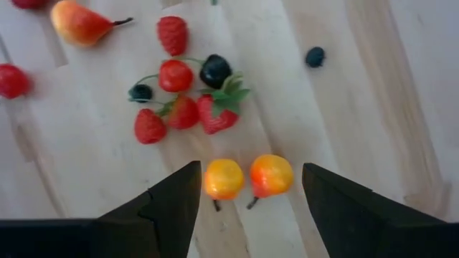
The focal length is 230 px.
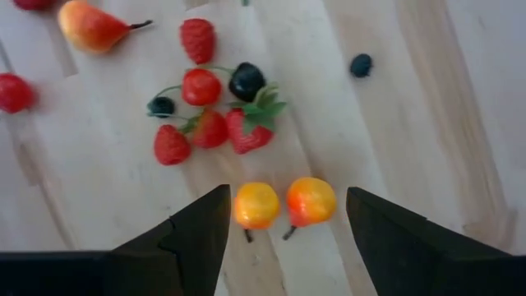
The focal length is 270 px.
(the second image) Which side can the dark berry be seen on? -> right
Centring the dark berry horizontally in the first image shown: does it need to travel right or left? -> left
